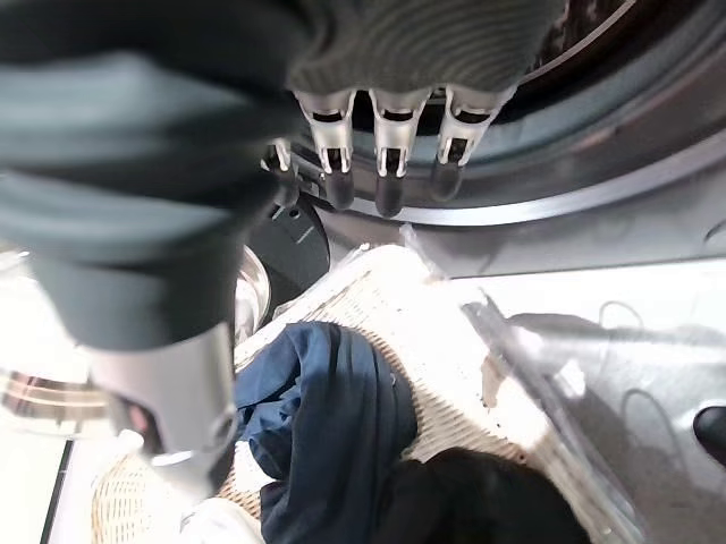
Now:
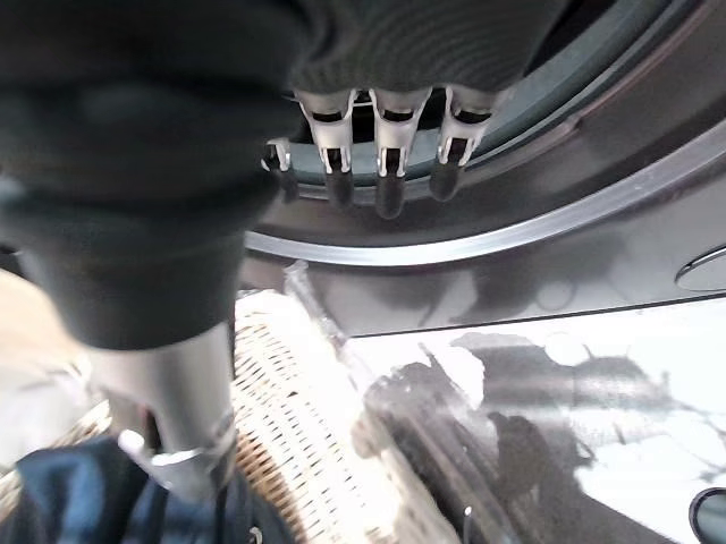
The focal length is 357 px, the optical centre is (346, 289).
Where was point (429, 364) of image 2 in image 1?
[486, 304]
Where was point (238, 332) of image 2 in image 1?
[360, 276]
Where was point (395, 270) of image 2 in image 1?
[463, 229]
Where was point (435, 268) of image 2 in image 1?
[495, 227]
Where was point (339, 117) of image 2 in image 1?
on the gripper
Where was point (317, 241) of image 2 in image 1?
[403, 207]
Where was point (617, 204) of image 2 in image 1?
[652, 182]
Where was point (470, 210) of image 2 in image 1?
[529, 184]
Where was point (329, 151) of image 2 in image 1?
on the gripper
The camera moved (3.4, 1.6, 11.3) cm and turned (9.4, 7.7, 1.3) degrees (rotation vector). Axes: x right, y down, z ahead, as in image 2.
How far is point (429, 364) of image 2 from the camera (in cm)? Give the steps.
Same point in image 1: (486, 304)
Lens distortion: small
Corrected for the turn = (486, 304) rotated by (-9.4, -7.7, -1.3) degrees = (436, 359)
Shift in x = 436 - 429 = 7 px, too small to triangulate
Depth by eye ~ 47.6 cm
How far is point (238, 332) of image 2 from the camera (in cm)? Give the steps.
Same point in image 1: (360, 276)
Lens distortion: small
Corrected for the turn = (360, 276) rotated by (-9.4, -7.7, -1.3) degrees = (312, 335)
Shift in x = 312 - 238 = 74 px
Pixels from centre = 312 - 346 = -34 px
Depth = (focal length * move right - pixels from centre * move ahead) / shift = (357 * 3.4 - (-34) * 11.3) / 74 = (1213.8 - (-384.2)) / 74 = 1598 / 74 = 21.6 cm
